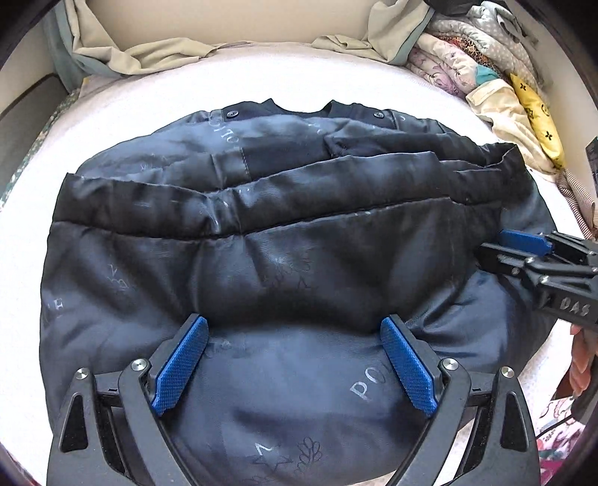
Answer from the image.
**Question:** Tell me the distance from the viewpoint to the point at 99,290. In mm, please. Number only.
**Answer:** 91

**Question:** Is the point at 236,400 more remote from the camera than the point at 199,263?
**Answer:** no

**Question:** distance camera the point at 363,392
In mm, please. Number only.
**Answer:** 85

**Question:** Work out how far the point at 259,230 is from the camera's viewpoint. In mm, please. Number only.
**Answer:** 110

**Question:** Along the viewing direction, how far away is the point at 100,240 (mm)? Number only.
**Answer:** 98

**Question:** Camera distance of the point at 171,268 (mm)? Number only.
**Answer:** 105

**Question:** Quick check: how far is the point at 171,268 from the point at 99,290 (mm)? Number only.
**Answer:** 47

